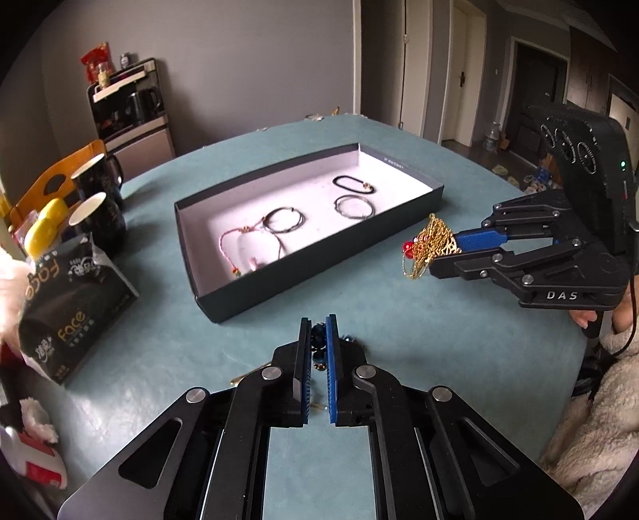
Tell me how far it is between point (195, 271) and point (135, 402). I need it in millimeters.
138

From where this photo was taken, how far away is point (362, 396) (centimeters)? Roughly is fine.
7

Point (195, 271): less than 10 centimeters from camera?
nope

